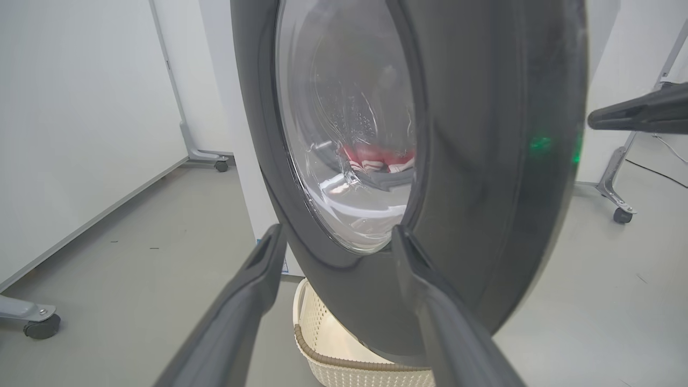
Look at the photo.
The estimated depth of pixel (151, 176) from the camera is 41 inches.
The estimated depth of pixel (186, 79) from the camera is 42 inches.
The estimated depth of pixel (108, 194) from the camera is 34 inches.
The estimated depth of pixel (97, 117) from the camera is 31 inches.
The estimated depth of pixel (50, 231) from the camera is 28 inches.
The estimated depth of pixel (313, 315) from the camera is 21 inches.
